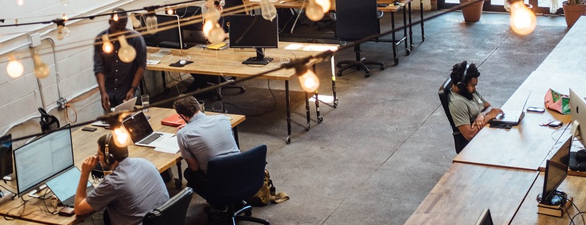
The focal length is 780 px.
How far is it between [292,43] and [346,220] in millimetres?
3315

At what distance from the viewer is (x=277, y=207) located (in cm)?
632

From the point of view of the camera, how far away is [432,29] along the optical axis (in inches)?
470

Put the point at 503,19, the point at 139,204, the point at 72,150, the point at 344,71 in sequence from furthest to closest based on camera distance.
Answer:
the point at 503,19
the point at 344,71
the point at 72,150
the point at 139,204

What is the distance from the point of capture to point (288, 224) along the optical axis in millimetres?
6022

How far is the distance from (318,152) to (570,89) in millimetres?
2732

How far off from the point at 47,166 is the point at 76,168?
23 cm

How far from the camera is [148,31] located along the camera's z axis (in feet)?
14.0

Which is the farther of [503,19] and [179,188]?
[503,19]

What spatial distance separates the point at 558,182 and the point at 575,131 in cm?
64

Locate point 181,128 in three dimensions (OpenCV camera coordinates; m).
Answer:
(-0.85, 0.12, 5.88)

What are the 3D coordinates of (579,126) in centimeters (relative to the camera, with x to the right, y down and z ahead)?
(188, 9, 511)

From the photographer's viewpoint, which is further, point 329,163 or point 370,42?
point 370,42

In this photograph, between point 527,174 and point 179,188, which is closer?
point 527,174

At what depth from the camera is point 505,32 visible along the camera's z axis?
1142cm

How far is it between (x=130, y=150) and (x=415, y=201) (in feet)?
7.61

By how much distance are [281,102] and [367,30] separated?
154 cm

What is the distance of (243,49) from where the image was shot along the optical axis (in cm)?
870

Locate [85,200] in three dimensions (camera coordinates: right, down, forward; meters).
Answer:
(-1.31, 0.55, 4.92)

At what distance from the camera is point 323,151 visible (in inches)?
294

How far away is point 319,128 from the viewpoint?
26.6ft

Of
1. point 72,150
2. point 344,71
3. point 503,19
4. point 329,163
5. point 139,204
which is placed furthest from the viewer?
point 503,19

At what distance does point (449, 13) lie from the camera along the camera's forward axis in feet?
43.4
